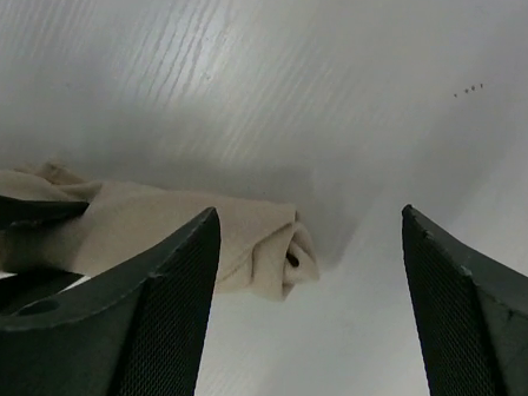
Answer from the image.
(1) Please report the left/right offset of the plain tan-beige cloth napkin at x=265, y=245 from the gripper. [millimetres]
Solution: 21mm to the left
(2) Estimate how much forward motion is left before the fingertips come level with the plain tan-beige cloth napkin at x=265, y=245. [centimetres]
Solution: 2.1cm
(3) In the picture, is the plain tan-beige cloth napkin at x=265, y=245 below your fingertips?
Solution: yes
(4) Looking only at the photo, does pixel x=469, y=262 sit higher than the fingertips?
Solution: no
